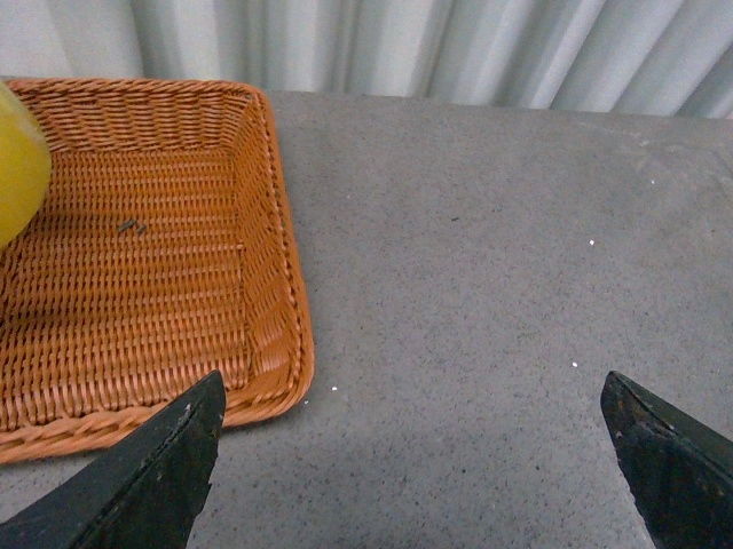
[request] The spot at column 183, row 41 closer than the spot at column 690, row 524? (Y/N)
[reply] N
[request] Let me know how far beyond the spot at column 323, row 503 the spot at column 131, row 253 sits along the viewing direction.
[reply] 0.084 meters
[request] The spot at column 521, row 126 further away than the spot at column 189, row 415? (Y/N)
[reply] Y
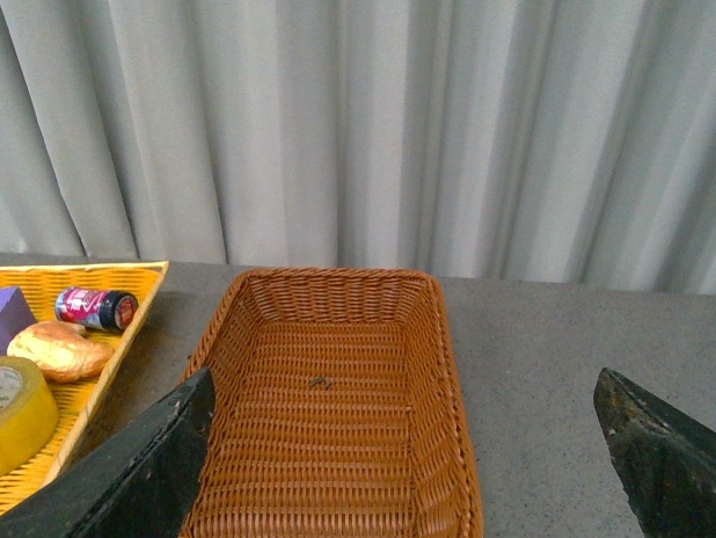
[request] The spot at column 245, row 400 closer than the spot at column 232, row 232? (Y/N)
[reply] Y
[request] The spot at column 116, row 223 further away than the spot at column 606, row 523? (Y/N)
[reply] Y
